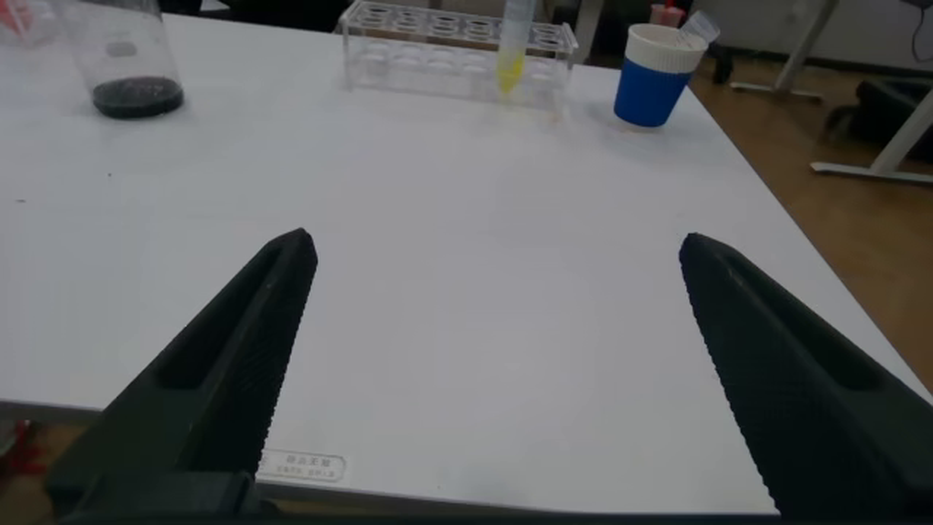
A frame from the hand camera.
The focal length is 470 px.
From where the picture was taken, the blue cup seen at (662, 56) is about 447 millimeters away.
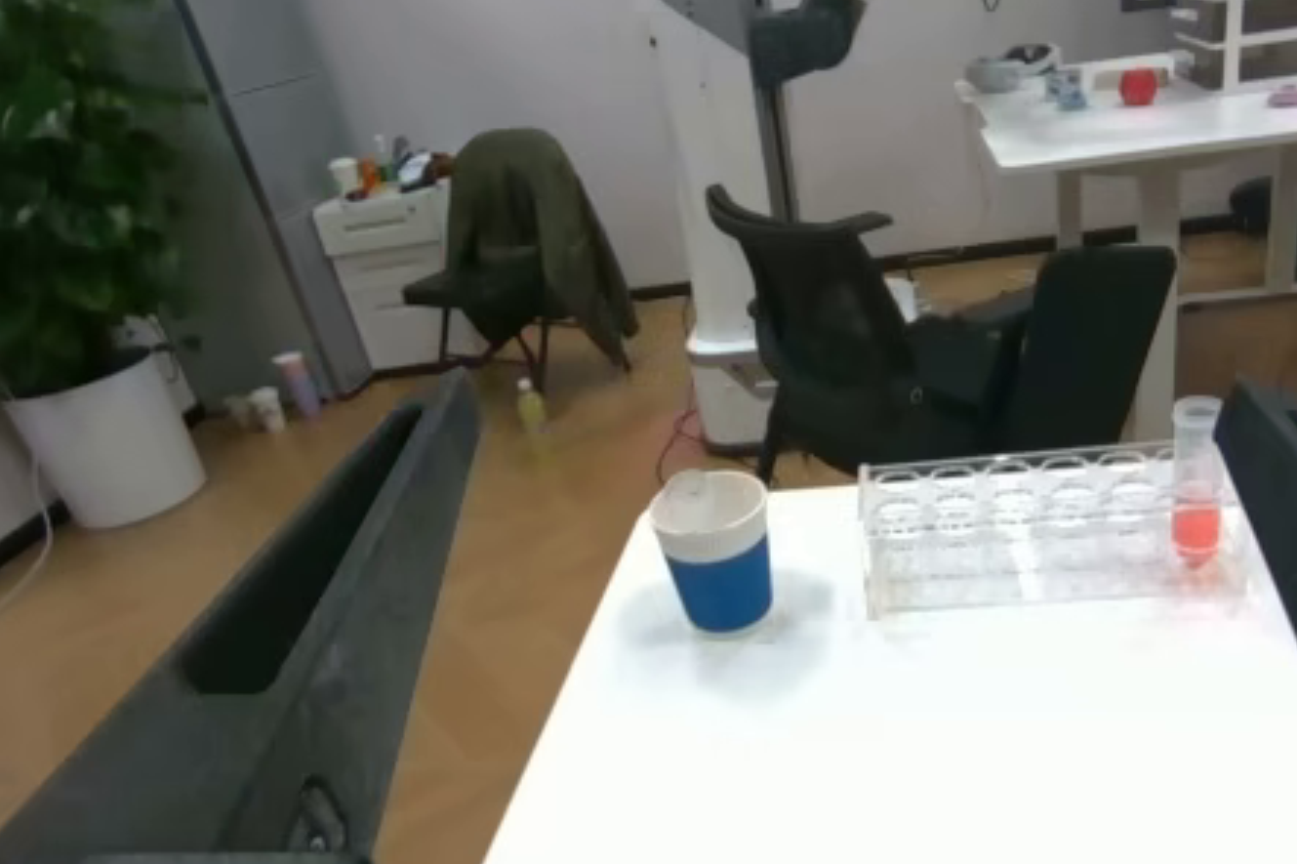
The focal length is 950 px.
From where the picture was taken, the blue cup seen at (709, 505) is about 626 millimeters away.
